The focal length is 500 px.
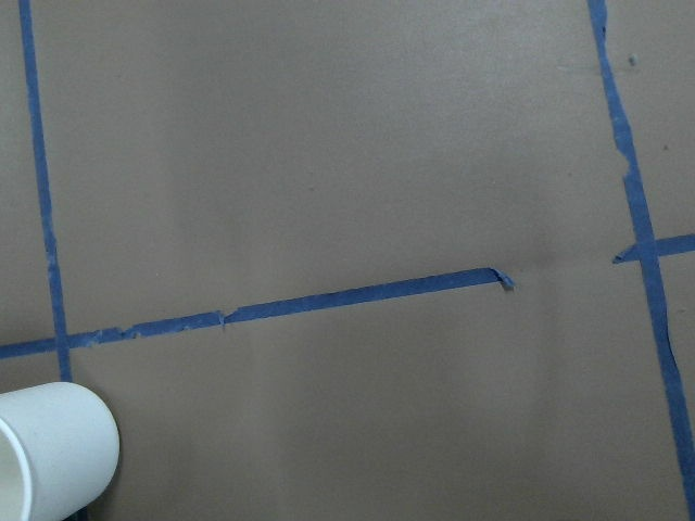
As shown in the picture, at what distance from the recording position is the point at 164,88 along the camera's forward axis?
0.36 meters

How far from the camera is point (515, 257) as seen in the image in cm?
30.6

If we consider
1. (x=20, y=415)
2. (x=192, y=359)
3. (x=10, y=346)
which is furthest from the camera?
(x=10, y=346)

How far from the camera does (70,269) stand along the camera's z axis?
1.196 ft

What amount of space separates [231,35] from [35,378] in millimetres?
284

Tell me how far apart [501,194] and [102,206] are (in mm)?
277

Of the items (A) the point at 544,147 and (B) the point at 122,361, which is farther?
(B) the point at 122,361

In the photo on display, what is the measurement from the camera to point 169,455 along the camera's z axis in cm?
34.2

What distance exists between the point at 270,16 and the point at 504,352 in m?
0.27

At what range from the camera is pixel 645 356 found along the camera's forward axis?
290 mm

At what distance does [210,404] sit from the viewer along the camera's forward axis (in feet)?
1.11

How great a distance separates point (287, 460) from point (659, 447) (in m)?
0.22

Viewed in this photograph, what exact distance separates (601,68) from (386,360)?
221 mm

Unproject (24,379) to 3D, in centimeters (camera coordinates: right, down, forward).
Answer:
(-23.8, 8.8, 36.7)

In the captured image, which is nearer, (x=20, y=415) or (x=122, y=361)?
(x=20, y=415)

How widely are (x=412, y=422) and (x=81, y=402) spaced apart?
218 mm

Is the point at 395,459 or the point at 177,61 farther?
the point at 177,61

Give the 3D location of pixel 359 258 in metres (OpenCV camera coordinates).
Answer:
(0.007, 0.000, 0.324)

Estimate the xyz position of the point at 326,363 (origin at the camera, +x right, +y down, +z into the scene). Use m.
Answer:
(-0.015, 0.068, 0.325)

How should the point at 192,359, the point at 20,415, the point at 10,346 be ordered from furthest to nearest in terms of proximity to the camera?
1. the point at 10,346
2. the point at 192,359
3. the point at 20,415

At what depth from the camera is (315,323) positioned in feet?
1.07

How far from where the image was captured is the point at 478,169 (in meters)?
0.31

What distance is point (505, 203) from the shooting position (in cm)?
30.9
